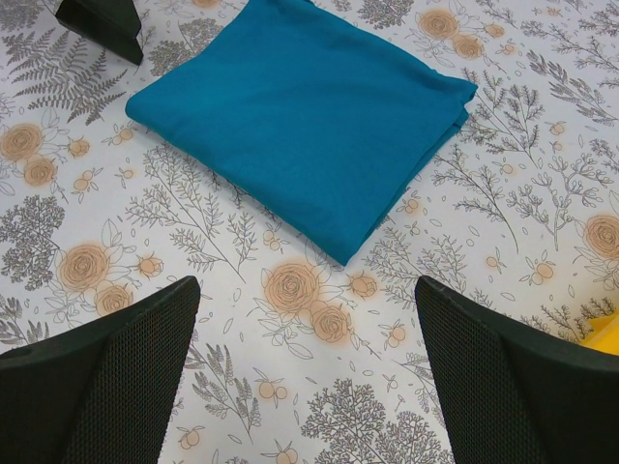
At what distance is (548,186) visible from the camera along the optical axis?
328 mm

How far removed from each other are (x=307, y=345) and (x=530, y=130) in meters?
0.279

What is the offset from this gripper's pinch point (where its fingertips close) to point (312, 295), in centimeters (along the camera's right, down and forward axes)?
(0.4, 2.7, 14.9)

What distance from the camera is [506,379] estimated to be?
8.1 cm

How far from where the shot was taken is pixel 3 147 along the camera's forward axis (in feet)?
1.140

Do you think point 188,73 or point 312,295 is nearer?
point 312,295

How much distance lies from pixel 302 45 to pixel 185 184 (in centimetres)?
17.4

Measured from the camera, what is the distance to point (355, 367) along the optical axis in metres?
0.280

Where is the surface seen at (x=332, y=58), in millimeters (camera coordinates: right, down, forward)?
(21, -167, 356)

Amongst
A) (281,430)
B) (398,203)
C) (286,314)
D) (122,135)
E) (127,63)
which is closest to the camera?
(281,430)

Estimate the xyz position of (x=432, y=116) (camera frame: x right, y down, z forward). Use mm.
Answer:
(107, -105, 330)

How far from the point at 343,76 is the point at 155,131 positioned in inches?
7.13

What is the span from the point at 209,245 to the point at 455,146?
23.3cm

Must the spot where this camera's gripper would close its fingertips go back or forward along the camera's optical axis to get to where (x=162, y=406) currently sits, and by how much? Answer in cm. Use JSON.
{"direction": "back", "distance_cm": 3.6}

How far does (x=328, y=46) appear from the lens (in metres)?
0.361

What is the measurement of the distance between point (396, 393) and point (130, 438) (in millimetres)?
219

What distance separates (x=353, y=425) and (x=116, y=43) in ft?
1.313

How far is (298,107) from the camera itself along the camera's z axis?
0.319m

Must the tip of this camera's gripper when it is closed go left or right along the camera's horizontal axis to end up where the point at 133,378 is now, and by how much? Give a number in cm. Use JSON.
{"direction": "left", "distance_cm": 4.3}

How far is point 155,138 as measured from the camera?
0.348m

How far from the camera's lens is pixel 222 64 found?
1.142 ft

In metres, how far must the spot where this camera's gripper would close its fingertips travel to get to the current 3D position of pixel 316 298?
0.151

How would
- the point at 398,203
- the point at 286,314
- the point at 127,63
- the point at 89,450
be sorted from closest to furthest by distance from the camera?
the point at 89,450
the point at 286,314
the point at 398,203
the point at 127,63

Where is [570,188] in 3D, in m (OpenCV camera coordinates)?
(0.226, -0.041, 0.326)

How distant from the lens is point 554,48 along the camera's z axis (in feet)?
1.244

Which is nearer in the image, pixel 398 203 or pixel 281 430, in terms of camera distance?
pixel 281 430

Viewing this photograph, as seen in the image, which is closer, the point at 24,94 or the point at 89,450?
the point at 89,450
